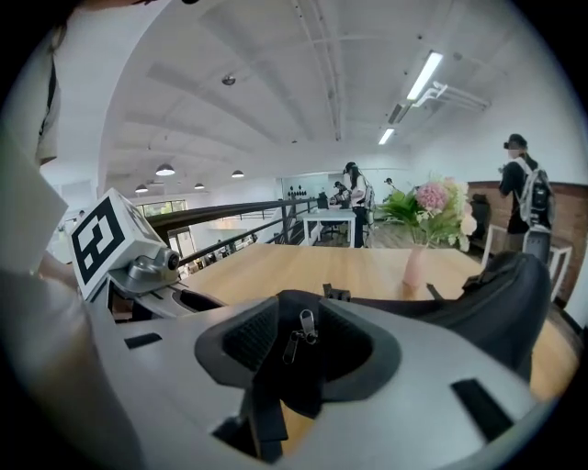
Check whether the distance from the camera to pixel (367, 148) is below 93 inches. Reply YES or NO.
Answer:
NO.
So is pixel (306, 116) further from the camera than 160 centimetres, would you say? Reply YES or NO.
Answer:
YES.
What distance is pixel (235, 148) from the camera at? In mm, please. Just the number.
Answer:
4609
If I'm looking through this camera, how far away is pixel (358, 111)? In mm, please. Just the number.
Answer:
2923
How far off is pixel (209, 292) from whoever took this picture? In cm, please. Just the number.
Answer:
37.6
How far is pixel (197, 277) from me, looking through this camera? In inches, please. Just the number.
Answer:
18.2
